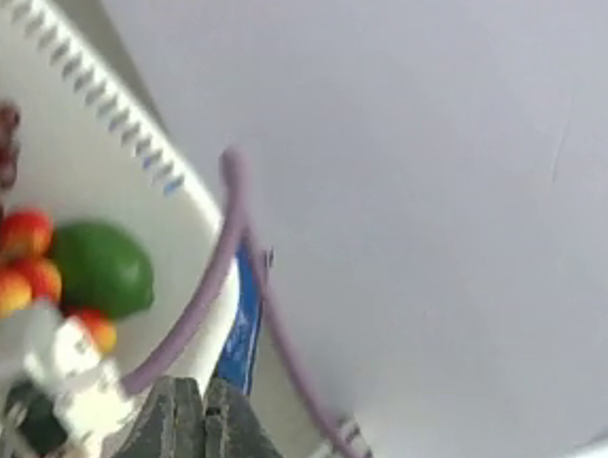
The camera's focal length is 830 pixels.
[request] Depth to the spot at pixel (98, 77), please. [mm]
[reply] 552
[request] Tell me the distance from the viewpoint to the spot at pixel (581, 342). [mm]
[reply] 796
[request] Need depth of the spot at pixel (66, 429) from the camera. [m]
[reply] 0.243
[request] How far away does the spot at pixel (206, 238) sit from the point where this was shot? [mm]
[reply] 583
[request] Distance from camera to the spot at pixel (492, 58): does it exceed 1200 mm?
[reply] no
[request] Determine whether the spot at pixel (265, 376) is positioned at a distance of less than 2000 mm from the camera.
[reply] yes
